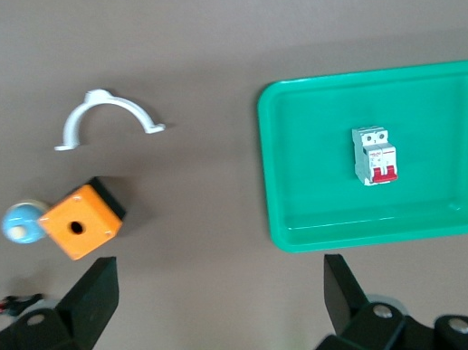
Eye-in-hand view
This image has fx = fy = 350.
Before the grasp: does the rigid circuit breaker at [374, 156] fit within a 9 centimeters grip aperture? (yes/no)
Yes.

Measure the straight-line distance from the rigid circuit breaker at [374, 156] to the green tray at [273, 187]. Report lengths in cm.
Roughly 14.3 centimeters.

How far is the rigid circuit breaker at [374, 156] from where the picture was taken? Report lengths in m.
Roughly 0.456 meters from the viewpoint.

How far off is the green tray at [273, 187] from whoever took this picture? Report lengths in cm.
Looks like 50.3 centimeters.

